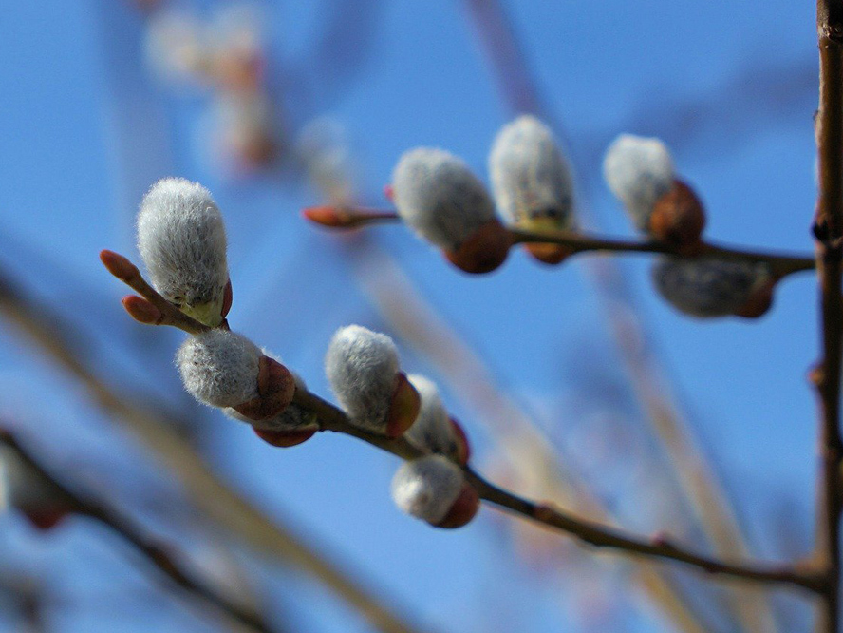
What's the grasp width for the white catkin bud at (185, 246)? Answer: About 0.8cm
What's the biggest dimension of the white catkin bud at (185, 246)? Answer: About 1.4cm
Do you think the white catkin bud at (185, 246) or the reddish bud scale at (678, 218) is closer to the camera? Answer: The white catkin bud
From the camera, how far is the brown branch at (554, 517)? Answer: About 16.7cm
